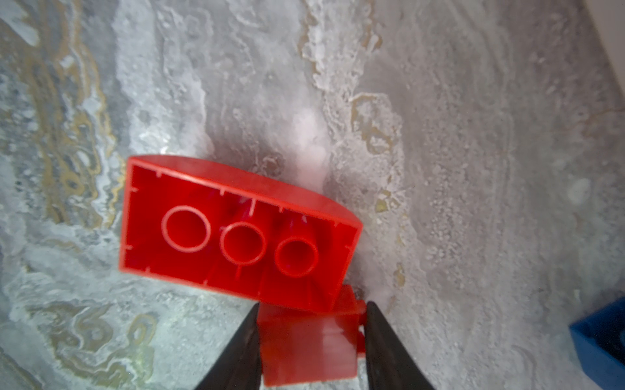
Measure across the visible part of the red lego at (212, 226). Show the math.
Physical size ≈ 6.3 cm
Opposite edges: (123, 207), (351, 256)
Apparent size = √((351 - 123)² + (256 - 207)²) = 233 px
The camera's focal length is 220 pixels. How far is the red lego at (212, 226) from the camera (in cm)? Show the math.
Distance from the camera = focal length · physical size / apparent size = 220 · 6.3 / 233 = 5.9 cm
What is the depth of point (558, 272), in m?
0.103
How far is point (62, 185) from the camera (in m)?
0.078
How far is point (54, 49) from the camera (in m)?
0.067
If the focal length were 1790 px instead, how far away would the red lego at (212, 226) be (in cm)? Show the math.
Distance from the camera = focal length · physical size / apparent size = 1790 · 6.3 / 233 = 48.4 cm
